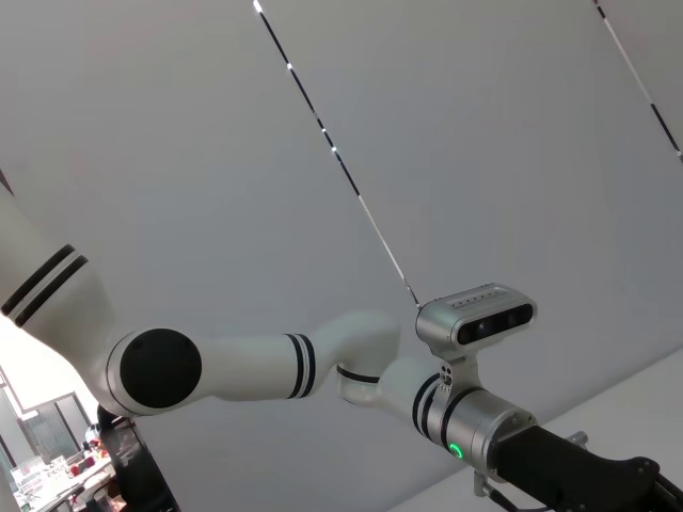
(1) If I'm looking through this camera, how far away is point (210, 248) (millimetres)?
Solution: About 874 mm
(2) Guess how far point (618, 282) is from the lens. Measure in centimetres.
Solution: About 86.5 cm
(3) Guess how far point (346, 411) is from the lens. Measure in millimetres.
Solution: About 873 mm
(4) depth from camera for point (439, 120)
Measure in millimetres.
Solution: About 867 mm
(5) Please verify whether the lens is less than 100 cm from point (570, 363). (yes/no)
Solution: Yes
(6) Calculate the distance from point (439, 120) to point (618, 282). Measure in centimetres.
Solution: About 32.1 cm
